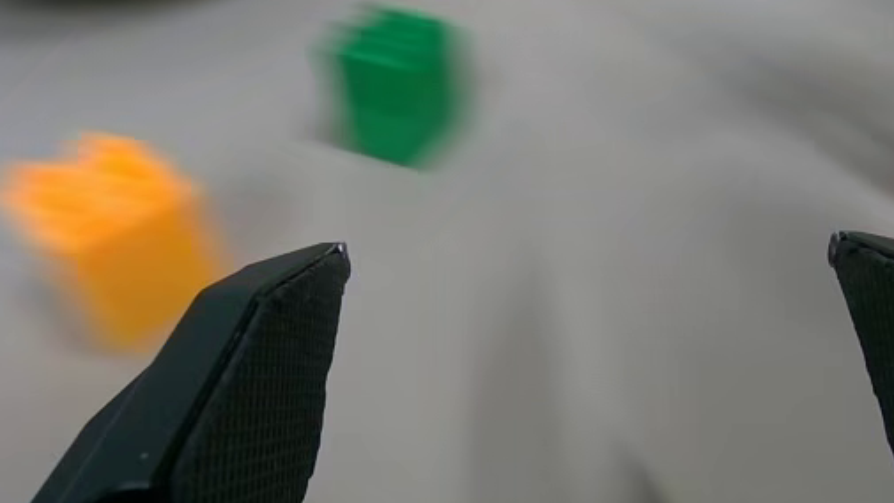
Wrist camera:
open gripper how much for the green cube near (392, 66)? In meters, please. I'd put it at 0.039 m.
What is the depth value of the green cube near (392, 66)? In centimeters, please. 20.2 cm from the camera.
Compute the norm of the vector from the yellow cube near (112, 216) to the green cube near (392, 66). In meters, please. About 0.084 m apart.
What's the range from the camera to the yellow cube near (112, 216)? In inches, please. The depth is 6.0 in.
